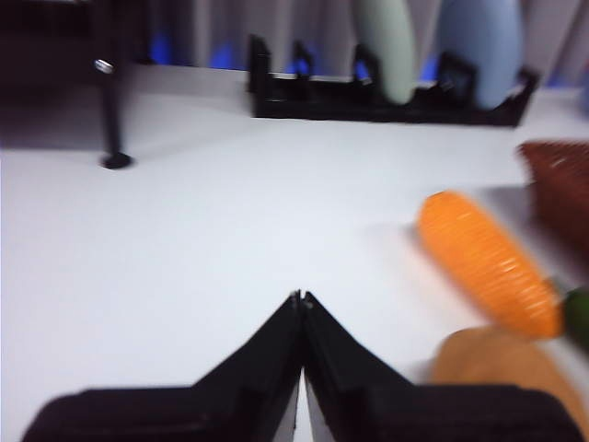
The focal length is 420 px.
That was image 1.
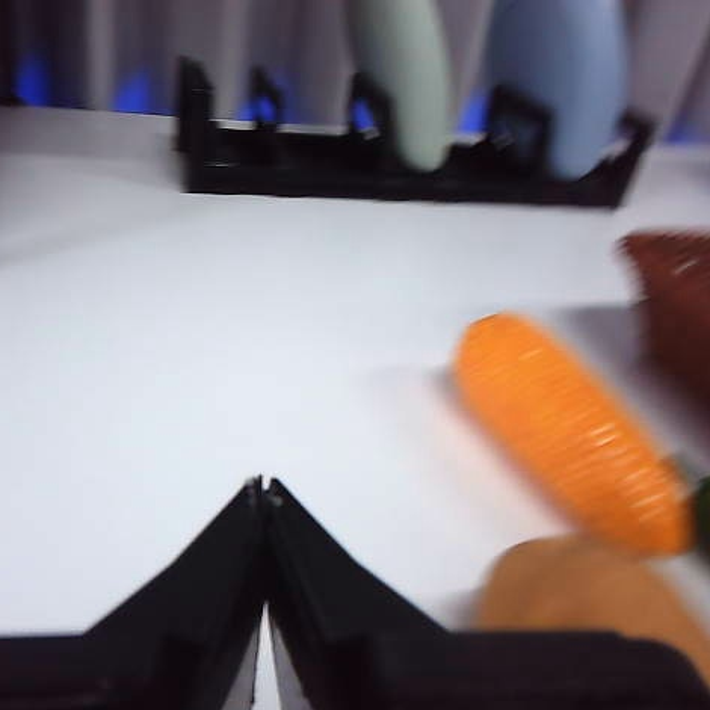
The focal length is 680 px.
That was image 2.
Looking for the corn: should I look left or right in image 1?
right
